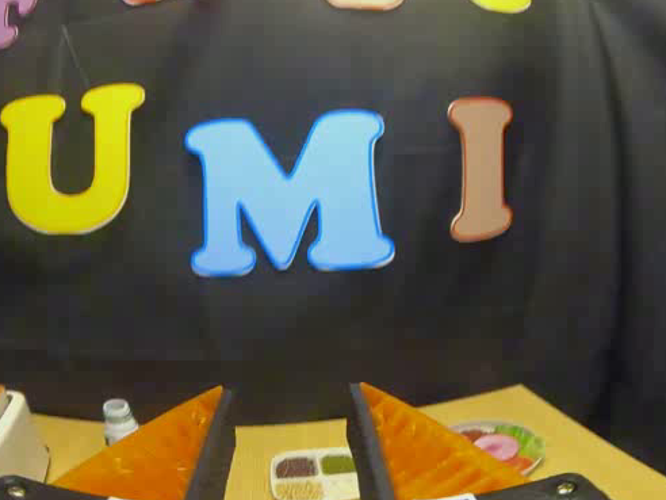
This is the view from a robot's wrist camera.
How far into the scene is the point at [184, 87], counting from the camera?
704 mm
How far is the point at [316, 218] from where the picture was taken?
780 mm
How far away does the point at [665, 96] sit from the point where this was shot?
680 mm
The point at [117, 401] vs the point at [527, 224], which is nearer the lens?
the point at [117, 401]
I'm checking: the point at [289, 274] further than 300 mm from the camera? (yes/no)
yes
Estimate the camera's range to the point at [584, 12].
786 mm
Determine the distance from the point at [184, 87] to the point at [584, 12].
931 mm
